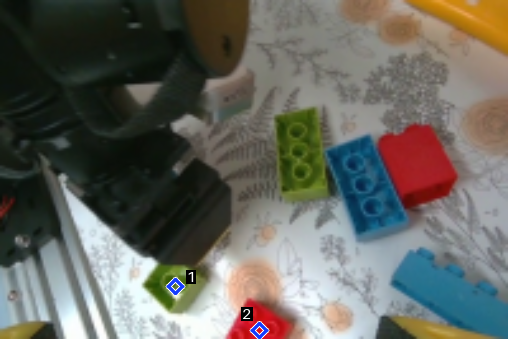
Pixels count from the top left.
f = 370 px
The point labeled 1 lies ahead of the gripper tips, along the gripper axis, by 0.137 meters.
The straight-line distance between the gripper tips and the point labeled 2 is 0.148 meters.
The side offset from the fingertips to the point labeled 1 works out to 0.026 meters to the left.
